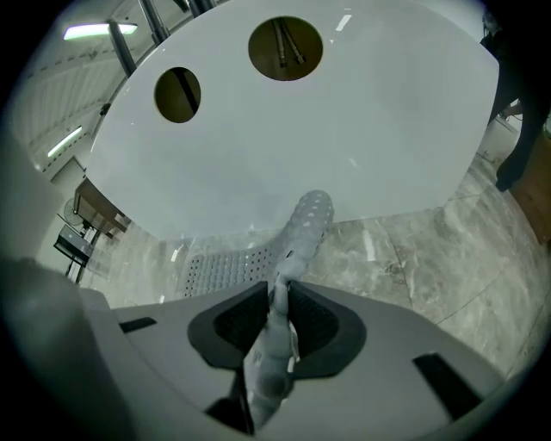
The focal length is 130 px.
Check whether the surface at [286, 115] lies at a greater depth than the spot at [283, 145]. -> No
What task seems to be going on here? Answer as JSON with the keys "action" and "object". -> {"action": "holding in the gripper", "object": "grey bumpy, flexible-looking item"}
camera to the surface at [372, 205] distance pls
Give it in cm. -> 33.9cm, roughly.
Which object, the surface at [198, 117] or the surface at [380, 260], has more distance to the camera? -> The farther one is the surface at [380, 260].
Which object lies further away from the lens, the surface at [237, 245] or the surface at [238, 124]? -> The surface at [237, 245].
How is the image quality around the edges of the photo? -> The edges are dark and curved, as in a wide fisheye view.
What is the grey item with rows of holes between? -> It is between the two dark fingertips of the gripper.
